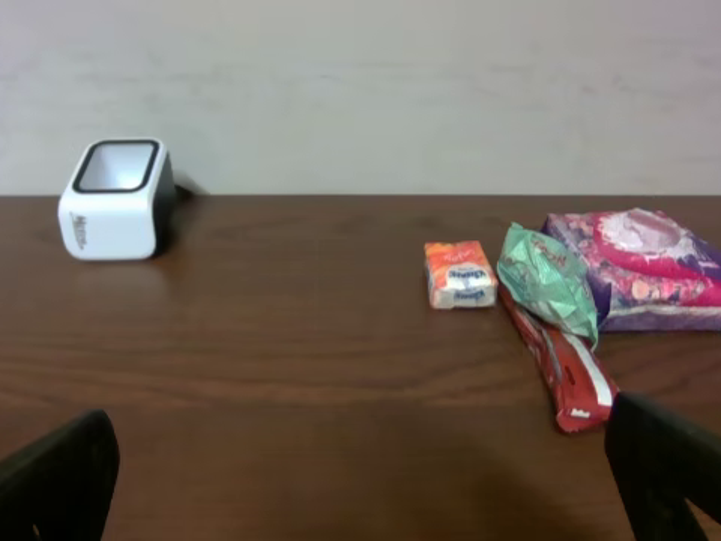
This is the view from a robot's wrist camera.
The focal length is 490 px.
Operator: Tell me the distance from the viewpoint to the spot at pixel (120, 356).
Robot: 0.360 m
Operator: Distance between the spot at pixel (439, 335) and the spot at pixel (601, 239) please
Robot: 0.153 m
Operator: Is it the spot at pixel (440, 414) or the spot at pixel (556, 65) that's closer to the camera?
Robot: the spot at pixel (440, 414)
Operator: As seen in the photo, which lies farther from the camera: the spot at pixel (71, 376) or the spot at pixel (66, 176)?
Robot: the spot at pixel (66, 176)
Operator: Work out how far the spot at pixel (601, 239) is from the camera's viewpoint.
Robot: 0.395 m
